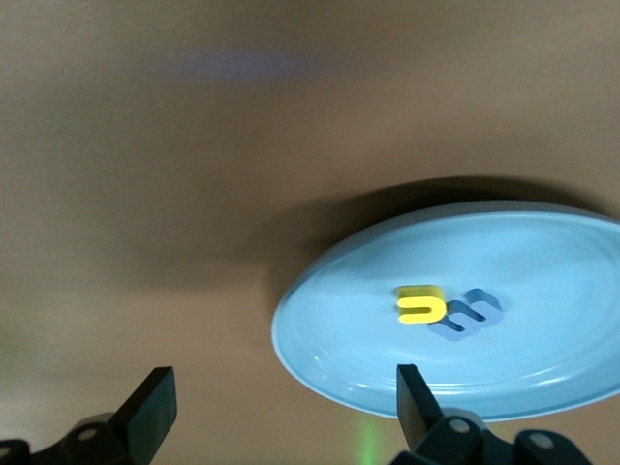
In this image, the depth of the blue letter at (x=468, y=317) is roughly 8 in.
Seen from the camera, point (x=319, y=331) lies at a depth of 9 in.
A straight line from the yellow letter at (x=419, y=302) to the mid-blue plate at (x=542, y=263) would be 2 in long.
Along the camera's viewing axis, the yellow letter at (x=419, y=302) is 7 in out.
The camera is separated from the mid-blue plate at (x=542, y=263) by 7 in.
Seen from the camera, point (x=95, y=307) lies at a depth of 10 in.
The range from the camera to point (x=131, y=28) is 5 in.
